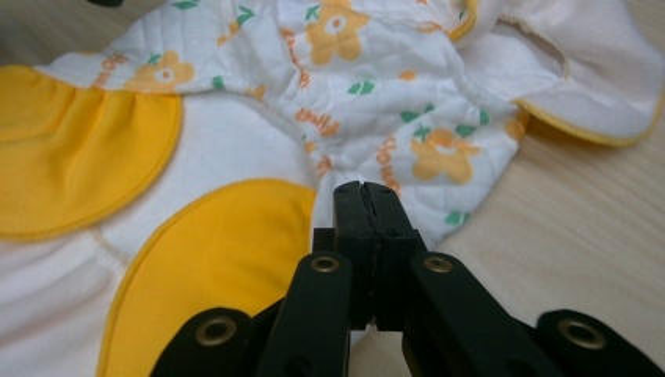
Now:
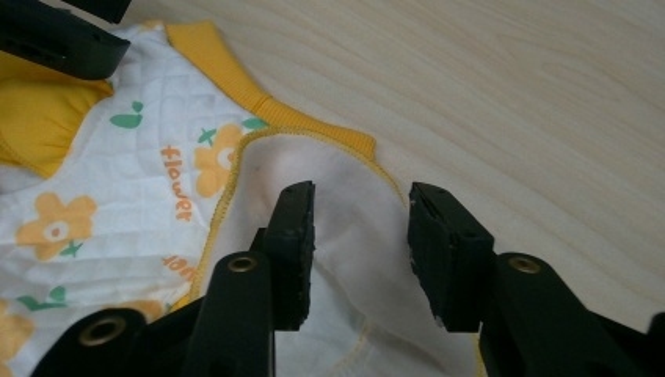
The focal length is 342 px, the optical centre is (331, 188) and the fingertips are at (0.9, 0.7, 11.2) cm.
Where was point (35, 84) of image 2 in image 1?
out of view
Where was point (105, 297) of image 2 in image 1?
[304, 101]
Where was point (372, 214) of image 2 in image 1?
[543, 34]
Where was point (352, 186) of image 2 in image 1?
[525, 9]
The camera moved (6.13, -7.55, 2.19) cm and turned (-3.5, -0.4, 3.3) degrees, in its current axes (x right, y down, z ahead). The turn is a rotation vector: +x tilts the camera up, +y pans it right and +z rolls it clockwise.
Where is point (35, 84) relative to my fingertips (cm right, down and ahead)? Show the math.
In image 1: out of view, so can't triangulate
Depth ≈ 14.5 cm
Right of the camera ≈ -12.7 cm
Down from the camera ≈ -4.5 cm
Offset = (right, down, depth) - fingertips = (-12.7, -4.5, 14.5) - (0.9, 0.7, 11.2) = (-13.6, -5.2, 3.3) cm
Between the fingers? no
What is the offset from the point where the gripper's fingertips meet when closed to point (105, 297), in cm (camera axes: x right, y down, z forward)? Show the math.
In image 1: (304, 101)
Lens distortion: small
Without the rotation = (304, 101) rotated by (3.5, 0.4, -3.3) degrees = (300, 80)
Shift in y = 80 - 297 = -217 px
Pixels from centre = 80 - 188 = -108 px
Depth = (focal length × move down - pixels from centre × move ahead) / shift = (342 × (-7.55) - (-108) × 2.19) / (-217) = (-2582.1 - (-236.52)) / (-217) = -2345.58 / (-217) = 10.8 cm
Right of the camera = (x - centre x) × depth / focal length = (105 - 331) × 10.8 / 342 = -7.1 cm
Down from the camera = (y - centre y) × depth / focal length = (297 - 188) × 10.8 / 342 = 3.4 cm
Offset = (right, down, depth) - fingertips = (-7.1, 3.4, 10.8) - (0.9, 0.7, 11.2) = (-8.0, 2.7, -0.4) cm
Between the fingers? no
